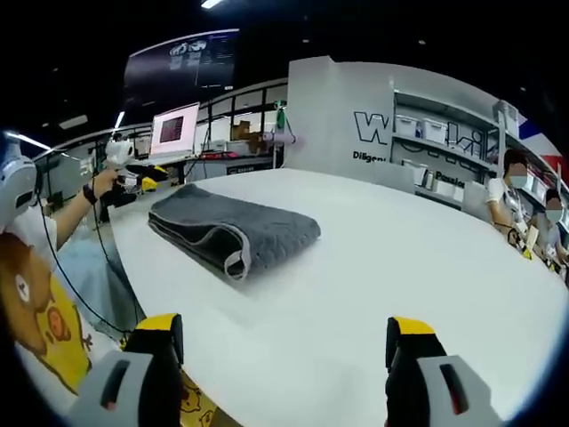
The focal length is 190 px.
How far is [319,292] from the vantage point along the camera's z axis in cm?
21.2

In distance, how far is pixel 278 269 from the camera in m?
0.251

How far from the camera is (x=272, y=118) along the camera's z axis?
3471 mm

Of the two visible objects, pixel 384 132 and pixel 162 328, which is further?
pixel 384 132

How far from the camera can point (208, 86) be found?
1.887 ft

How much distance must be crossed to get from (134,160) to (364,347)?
63.0 centimetres

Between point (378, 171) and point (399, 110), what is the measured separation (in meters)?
1.466

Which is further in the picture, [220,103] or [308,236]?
[220,103]

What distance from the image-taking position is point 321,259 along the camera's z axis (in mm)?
279

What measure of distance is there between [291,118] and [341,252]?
3.036m

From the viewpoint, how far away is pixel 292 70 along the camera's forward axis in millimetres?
2306

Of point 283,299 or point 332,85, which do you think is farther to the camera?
point 332,85

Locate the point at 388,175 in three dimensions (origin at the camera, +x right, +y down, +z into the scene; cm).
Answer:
(87.7, -45.7, 137.6)

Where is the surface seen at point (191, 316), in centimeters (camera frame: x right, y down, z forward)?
(-9.8, 9.0, 16.1)

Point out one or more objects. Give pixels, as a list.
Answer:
- dark wristband (88, 193)
- white shirt (40, 294)

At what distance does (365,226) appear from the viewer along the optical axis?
1.345 ft

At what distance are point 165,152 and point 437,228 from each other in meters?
1.137

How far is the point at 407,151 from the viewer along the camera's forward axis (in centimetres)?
203.5
